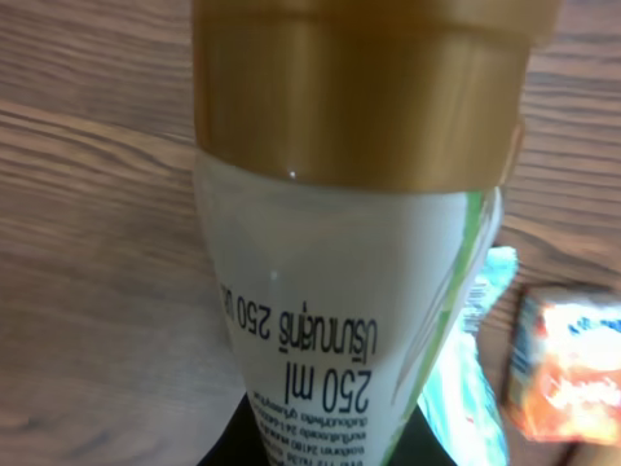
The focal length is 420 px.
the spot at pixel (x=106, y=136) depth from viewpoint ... 19.5 cm.
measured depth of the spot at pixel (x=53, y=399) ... 22.6 cm.
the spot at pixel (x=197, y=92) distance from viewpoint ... 19.0 cm.
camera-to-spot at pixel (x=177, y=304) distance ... 21.4 cm.
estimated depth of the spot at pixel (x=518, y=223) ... 20.4 cm.
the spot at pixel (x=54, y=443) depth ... 23.3 cm.
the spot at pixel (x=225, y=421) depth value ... 23.0 cm.
